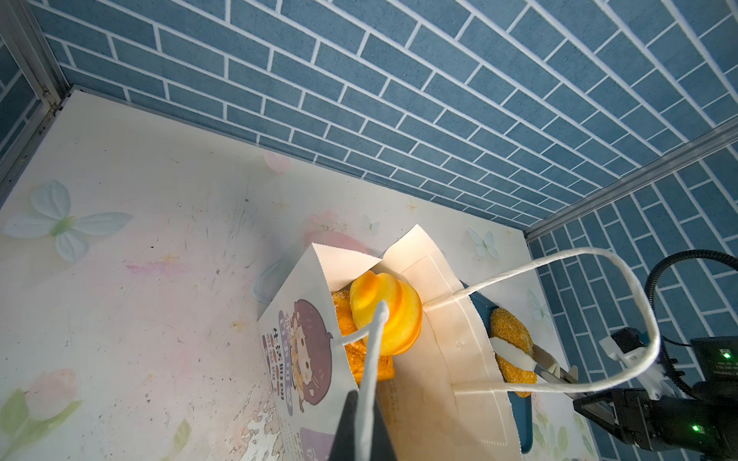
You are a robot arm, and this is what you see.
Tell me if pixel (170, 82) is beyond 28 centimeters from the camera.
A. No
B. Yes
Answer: B.
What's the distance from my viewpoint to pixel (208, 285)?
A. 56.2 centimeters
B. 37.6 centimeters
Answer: B.
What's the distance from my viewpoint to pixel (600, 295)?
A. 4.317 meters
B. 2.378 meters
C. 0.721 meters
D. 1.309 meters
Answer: C.
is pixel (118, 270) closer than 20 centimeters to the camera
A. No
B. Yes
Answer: A.
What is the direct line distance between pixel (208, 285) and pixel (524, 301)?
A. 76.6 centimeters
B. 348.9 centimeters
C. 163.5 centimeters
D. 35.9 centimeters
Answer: A.
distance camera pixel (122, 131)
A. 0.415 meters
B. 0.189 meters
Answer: A.
